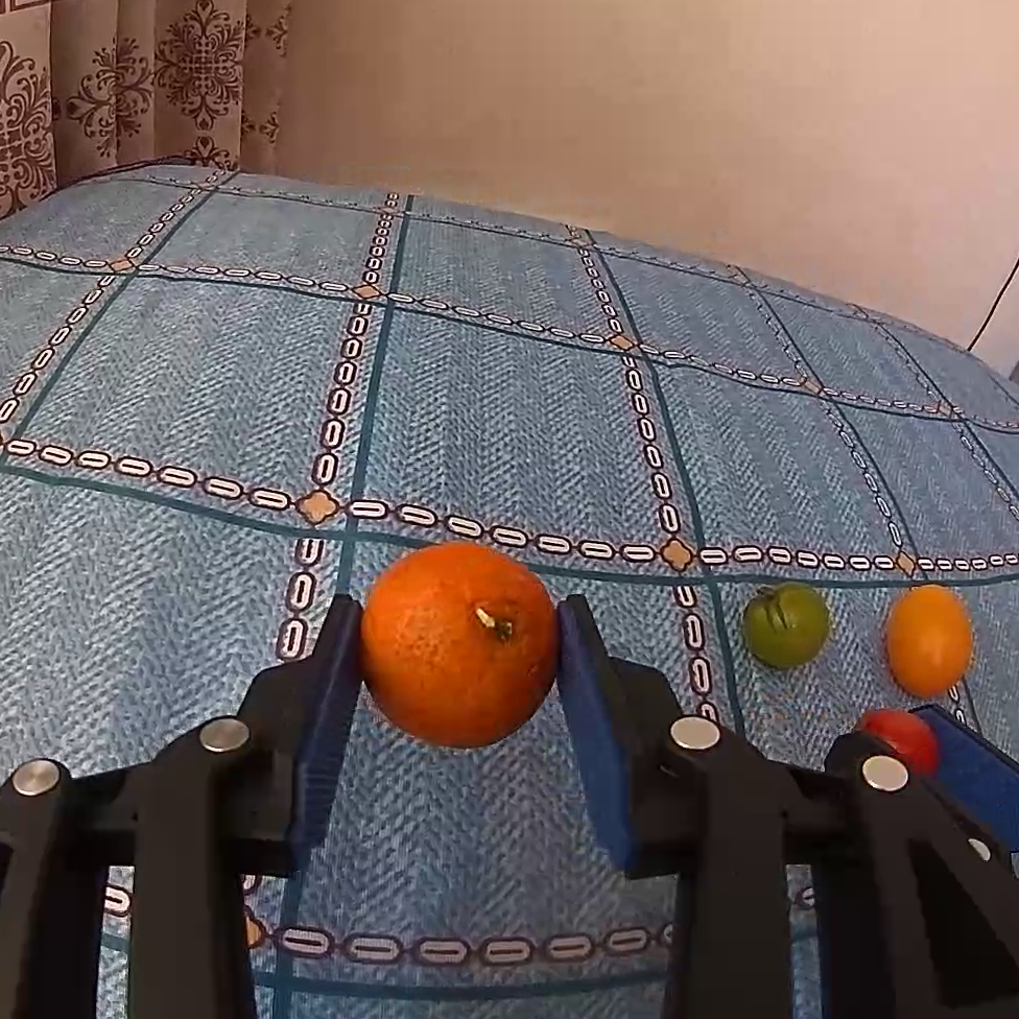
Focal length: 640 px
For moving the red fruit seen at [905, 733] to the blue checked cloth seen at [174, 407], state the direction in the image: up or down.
up
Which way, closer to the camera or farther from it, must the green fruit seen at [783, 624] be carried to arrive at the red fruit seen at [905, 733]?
closer
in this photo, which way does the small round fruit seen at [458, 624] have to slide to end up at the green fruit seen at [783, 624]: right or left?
right
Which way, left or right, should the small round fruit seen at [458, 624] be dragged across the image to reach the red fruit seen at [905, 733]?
right
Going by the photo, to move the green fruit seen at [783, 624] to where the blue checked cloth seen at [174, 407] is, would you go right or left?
left
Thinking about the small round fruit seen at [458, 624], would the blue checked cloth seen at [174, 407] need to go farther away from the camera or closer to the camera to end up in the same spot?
closer
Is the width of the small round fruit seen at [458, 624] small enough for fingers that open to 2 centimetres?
nope
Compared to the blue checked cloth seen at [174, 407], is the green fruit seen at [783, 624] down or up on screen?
down
